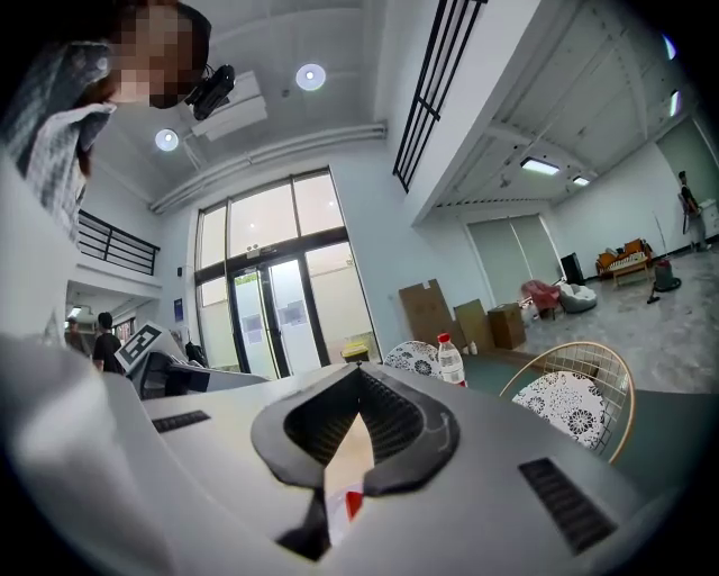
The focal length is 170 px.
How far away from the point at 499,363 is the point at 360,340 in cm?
219.3

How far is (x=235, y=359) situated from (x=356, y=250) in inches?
121.90

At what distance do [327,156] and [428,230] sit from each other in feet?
8.90

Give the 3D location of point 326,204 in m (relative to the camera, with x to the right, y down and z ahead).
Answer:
(-0.685, -1.609, 3.285)

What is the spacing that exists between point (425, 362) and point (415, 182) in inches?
100.22

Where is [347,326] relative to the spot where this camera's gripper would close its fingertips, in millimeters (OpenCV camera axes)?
(-201, 716, 2787)

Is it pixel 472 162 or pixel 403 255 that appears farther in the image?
pixel 403 255

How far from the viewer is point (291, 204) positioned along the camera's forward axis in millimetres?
3276

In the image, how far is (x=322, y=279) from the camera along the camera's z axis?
3.05 meters

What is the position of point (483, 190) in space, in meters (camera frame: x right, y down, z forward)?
(2.306, -1.708, 2.525)

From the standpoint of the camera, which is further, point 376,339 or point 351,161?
point 351,161

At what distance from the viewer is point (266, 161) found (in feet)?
9.48

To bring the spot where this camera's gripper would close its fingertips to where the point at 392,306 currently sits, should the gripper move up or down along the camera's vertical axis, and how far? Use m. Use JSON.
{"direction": "down", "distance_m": 0.333}

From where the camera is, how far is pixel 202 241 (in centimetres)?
309.1

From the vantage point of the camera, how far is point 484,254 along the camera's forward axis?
9.658 ft

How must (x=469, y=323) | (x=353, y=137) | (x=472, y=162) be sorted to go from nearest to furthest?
(x=472, y=162) < (x=469, y=323) < (x=353, y=137)

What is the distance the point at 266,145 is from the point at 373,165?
2.27 m

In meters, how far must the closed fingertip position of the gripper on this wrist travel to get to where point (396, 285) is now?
2.71

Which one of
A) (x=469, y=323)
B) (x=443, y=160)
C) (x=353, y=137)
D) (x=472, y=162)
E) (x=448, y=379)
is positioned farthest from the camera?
(x=353, y=137)

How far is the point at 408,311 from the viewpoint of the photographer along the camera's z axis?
8.036 ft

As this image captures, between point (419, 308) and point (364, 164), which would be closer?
point (419, 308)

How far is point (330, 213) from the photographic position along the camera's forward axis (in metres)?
3.24

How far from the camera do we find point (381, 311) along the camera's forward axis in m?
2.68

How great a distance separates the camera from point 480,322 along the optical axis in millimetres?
2565

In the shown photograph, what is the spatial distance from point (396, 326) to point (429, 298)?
27.03 inches

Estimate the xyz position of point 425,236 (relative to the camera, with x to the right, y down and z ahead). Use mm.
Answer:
(1190, -830, 2923)

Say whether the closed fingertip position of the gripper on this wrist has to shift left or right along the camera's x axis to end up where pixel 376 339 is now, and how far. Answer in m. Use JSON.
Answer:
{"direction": "right", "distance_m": 0.282}
